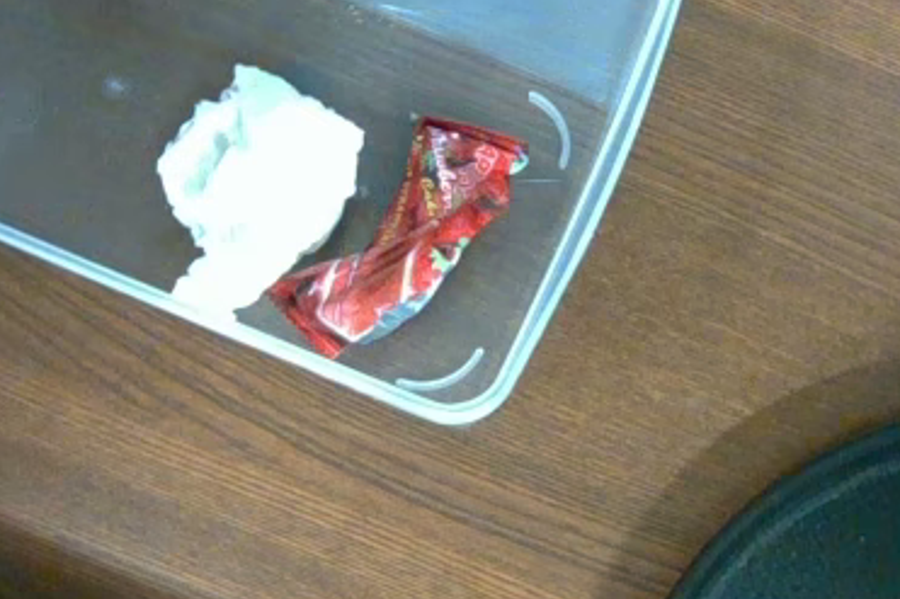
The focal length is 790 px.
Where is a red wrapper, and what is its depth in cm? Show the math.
Pixel: (348, 299)
Edges: (311, 337), (494, 133)
Apparent size = √((494 - 311)² + (337 - 133)²) = 274 px
Real size ≈ 11.0 cm
Depth = focal length × real size / apparent size = 790 × 11.0 / 274 = 31.7 cm
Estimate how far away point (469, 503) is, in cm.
32.1
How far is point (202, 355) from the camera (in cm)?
32.5
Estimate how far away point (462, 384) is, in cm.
32.8
